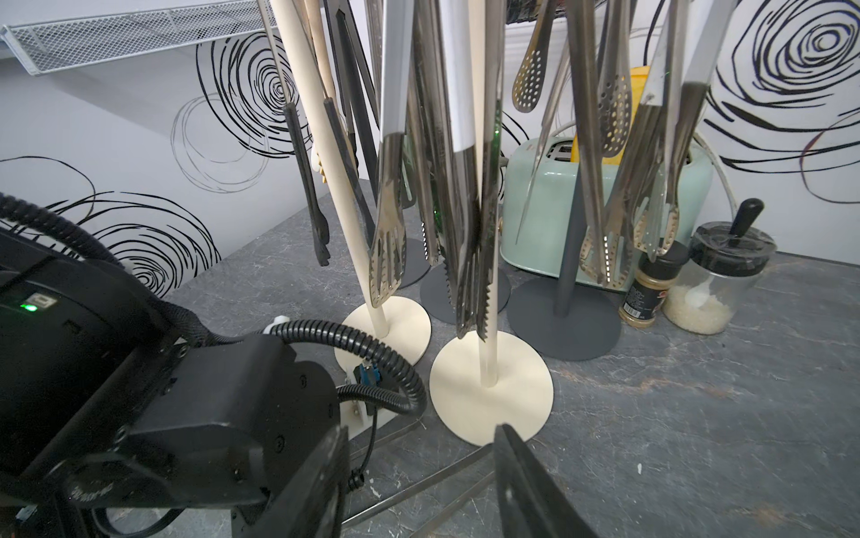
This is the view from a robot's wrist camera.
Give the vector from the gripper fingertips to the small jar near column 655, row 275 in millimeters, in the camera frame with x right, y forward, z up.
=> (255, 232, 43)
